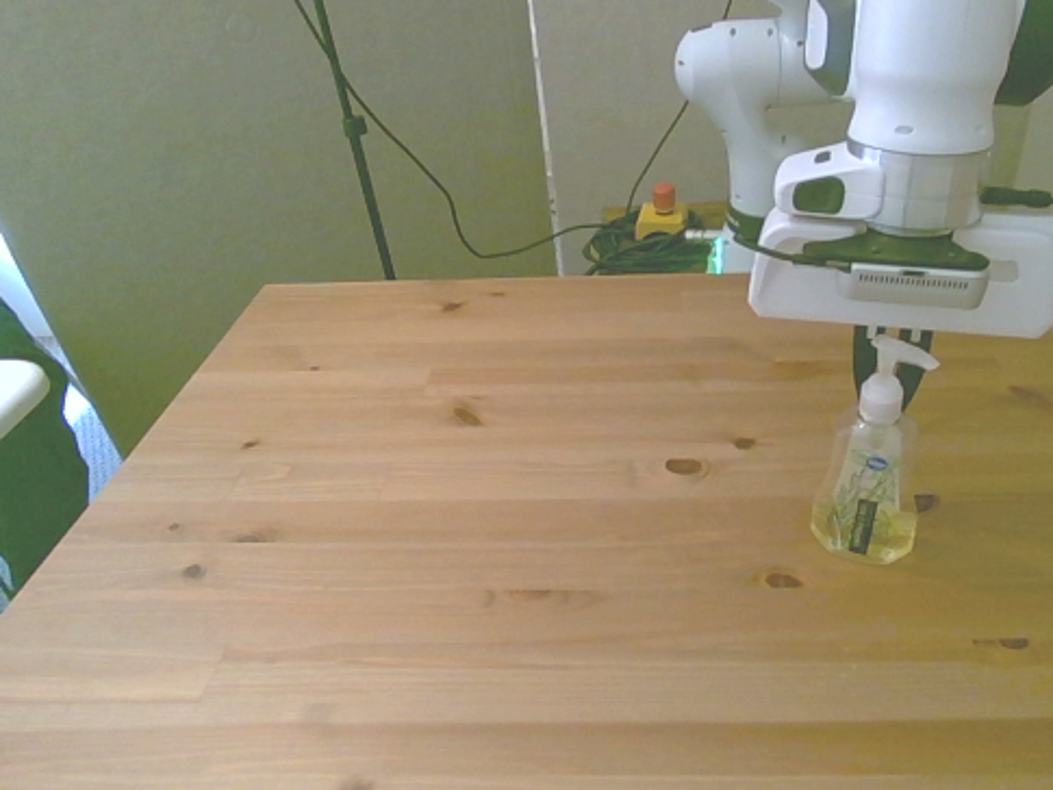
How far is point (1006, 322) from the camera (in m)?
0.554
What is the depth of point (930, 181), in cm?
49.9
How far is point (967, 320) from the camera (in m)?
0.559
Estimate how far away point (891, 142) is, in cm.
49.8
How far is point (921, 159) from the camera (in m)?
0.494
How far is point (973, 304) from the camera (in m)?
0.553
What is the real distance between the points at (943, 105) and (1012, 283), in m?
0.131
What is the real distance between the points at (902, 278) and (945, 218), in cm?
5.7
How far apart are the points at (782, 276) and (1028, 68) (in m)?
0.206
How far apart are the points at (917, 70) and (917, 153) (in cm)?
5.0
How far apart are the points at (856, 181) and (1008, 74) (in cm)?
14.3
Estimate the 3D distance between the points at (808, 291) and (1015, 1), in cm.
20.6
